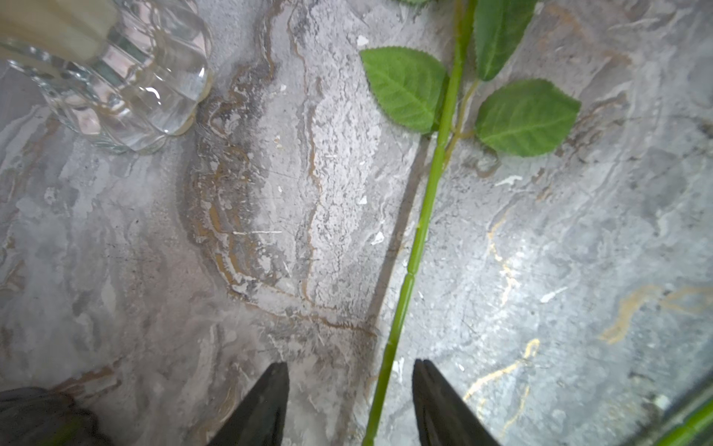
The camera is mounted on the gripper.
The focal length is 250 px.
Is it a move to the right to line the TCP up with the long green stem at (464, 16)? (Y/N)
Y.
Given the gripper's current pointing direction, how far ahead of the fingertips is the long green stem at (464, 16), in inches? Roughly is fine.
4 inches.
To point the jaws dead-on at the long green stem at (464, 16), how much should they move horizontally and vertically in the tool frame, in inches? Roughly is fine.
Right 2 inches; up 5 inches.
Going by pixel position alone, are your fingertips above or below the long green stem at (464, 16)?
Below.
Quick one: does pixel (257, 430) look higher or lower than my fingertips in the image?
Lower.
